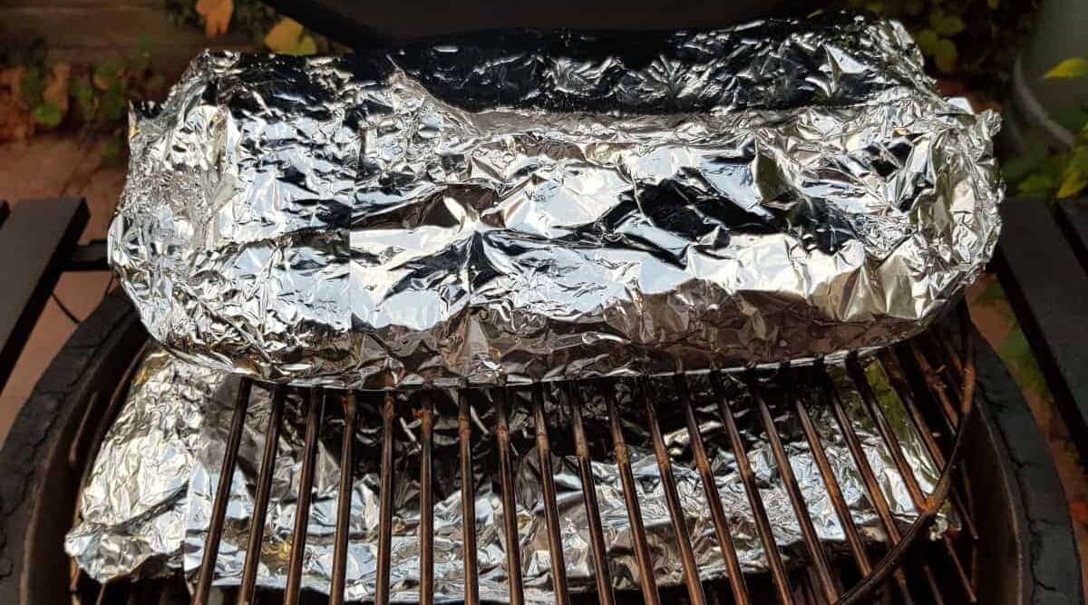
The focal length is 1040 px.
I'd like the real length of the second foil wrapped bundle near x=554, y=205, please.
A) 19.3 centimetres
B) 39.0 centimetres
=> B)
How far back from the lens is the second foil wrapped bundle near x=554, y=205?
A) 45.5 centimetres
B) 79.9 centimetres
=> A)
